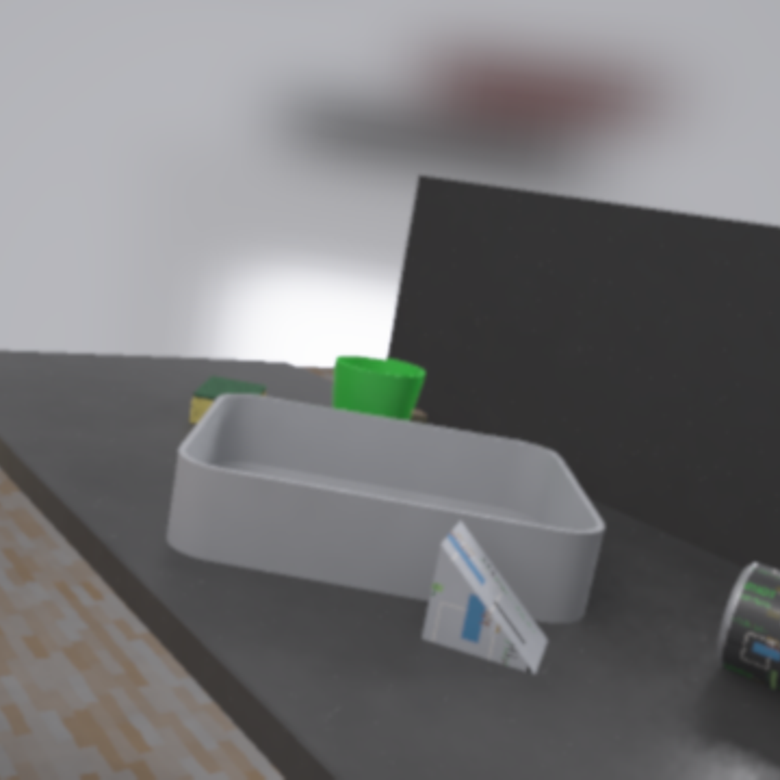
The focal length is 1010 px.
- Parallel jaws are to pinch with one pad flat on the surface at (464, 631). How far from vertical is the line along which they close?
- 90 degrees
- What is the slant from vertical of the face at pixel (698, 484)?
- 0 degrees
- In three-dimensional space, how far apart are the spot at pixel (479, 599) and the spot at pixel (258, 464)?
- 36.6 cm
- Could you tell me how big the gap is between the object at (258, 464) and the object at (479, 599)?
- 0.9 cm
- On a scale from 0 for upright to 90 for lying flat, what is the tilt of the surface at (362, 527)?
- 0 degrees
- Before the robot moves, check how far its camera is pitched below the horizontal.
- 11 degrees
